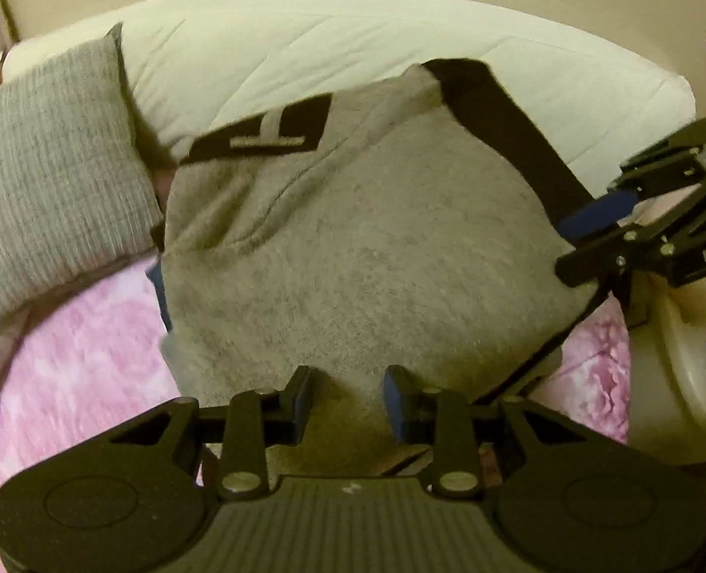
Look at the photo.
Query: What's the distance to the spot at pixel (601,59) from the camera position? Answer in centimetres. Number only.
Result: 31.4
Query: I'd like the distance from the camera to the spot at pixel (610,354). Answer in centimetres. Number only.
Result: 39.1
Query: Estimate, in the real 3D scene, the distance from the spot at pixel (192,244) to the spot at pixel (601,59). Answer in centimetres. Number only.
Result: 48.0
Query: Figure out whether the spot at pixel (51,399) or the spot at pixel (192,244) is nearer the camera.
Result: spot at pixel (192,244)
Query: distance from camera to the spot at pixel (614,71)? Answer in centimetres. Number only.
Result: 31.2
Query: What distance is the spot at pixel (247,408) from the camera at? Answer in centimetres. Number only.
Result: 9.2
